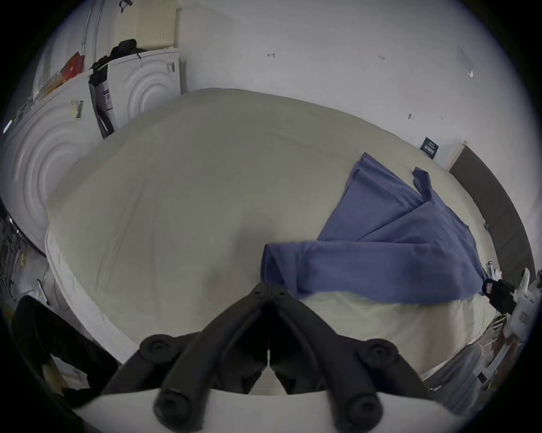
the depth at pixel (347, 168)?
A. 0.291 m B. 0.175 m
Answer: A. 0.291 m
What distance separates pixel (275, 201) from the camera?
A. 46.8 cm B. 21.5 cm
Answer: B. 21.5 cm
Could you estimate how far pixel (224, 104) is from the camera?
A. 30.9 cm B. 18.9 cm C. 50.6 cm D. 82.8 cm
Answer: C. 50.6 cm
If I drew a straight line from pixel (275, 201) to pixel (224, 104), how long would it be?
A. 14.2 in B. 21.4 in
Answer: B. 21.4 in
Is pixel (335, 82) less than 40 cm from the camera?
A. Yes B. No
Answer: B. No
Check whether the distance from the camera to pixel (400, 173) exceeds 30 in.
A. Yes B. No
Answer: B. No
